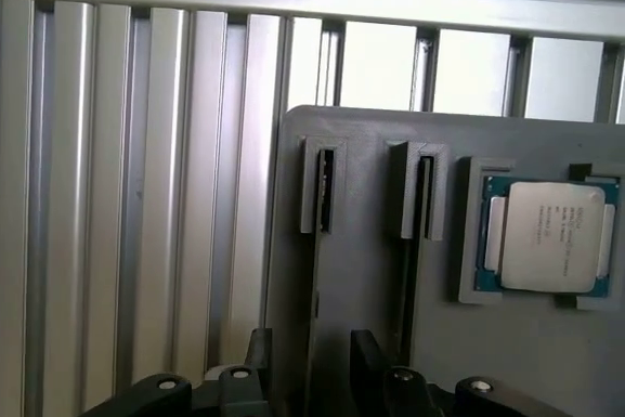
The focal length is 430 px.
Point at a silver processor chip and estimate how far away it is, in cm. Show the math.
Position in the image: (554, 221)
Opposite edges: (547, 292), (557, 183)
Size in pixels = √((557 - 547)² + (292 - 183)²) = 109 px
Physical size ≈ 4.2 cm
Depth = focal length · physical size / size in pixels = 430 · 4.2 / 109 = 16.6 cm
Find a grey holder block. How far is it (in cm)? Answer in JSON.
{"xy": [481, 167], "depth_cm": 16.3}
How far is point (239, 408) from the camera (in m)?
0.089
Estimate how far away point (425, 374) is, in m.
0.179
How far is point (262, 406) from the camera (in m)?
0.089
